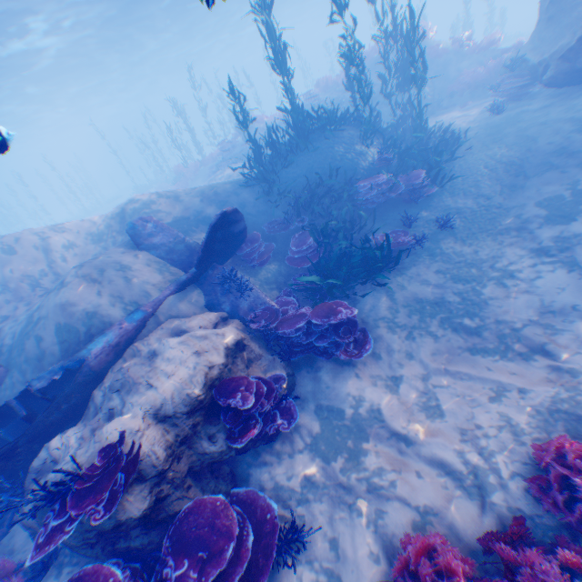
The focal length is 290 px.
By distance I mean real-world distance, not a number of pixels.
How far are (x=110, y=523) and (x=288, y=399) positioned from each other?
10.1 ft

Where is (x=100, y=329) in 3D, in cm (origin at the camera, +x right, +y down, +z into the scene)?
(-425, 86, 649)

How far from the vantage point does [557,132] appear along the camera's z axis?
27.7ft

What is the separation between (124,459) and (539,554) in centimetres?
514

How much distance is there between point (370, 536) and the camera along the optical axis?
14.1ft

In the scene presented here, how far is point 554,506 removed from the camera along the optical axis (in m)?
3.55

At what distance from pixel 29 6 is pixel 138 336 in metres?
23.3

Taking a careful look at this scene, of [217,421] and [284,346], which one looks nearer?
[217,421]

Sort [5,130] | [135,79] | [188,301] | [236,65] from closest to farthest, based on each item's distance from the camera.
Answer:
[5,130] → [188,301] → [135,79] → [236,65]

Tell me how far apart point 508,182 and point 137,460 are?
35.8 ft

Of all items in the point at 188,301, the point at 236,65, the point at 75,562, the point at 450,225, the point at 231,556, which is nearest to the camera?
the point at 231,556

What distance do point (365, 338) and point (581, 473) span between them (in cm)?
358

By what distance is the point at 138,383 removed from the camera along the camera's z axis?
5082 millimetres

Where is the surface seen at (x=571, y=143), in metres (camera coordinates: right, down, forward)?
(7.63, -4.02, 7.91)

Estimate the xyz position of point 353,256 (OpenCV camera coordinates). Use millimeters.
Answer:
(1783, -976, 8328)

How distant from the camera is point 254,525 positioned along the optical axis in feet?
14.8

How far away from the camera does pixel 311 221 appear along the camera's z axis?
9867 millimetres

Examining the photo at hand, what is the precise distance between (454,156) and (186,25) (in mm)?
34347

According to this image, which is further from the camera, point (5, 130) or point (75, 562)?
point (75, 562)

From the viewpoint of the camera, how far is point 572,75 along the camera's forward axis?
369 inches

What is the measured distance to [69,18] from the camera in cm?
1972

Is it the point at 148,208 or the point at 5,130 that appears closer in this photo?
the point at 5,130

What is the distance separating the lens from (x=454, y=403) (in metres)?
5.48
